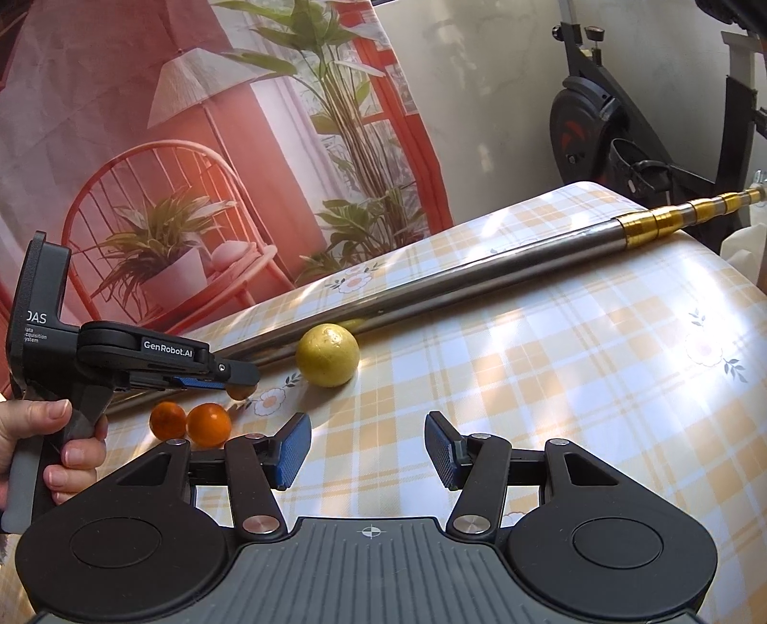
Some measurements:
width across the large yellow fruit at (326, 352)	4.6 centimeters
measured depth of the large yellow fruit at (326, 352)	25.0 centimeters
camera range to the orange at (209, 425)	25.6 centimeters
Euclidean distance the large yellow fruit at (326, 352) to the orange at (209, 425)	11.2 centimeters
